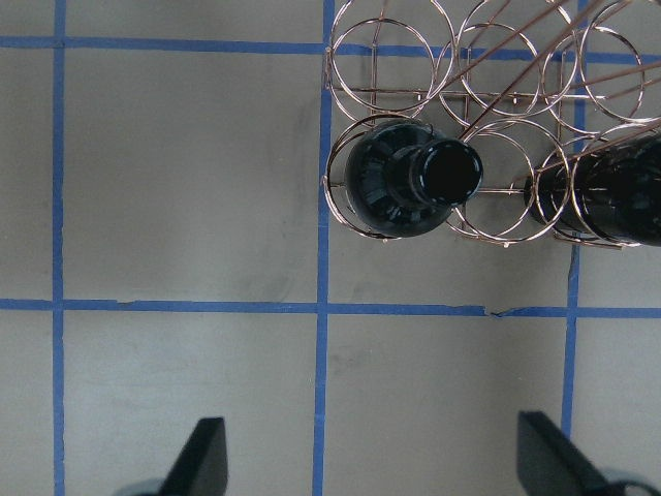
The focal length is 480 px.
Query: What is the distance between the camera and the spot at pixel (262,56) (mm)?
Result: Around 437 mm.
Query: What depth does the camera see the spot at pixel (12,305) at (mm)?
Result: Around 442 mm.
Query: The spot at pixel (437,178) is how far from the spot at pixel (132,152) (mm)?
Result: Around 339 mm.
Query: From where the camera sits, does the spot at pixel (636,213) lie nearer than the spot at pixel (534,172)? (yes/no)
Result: Yes.
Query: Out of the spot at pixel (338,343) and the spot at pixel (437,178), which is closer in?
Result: The spot at pixel (437,178).
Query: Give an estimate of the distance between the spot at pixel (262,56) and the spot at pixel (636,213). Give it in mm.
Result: Around 327 mm.
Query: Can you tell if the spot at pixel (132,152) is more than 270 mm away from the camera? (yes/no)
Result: Yes.
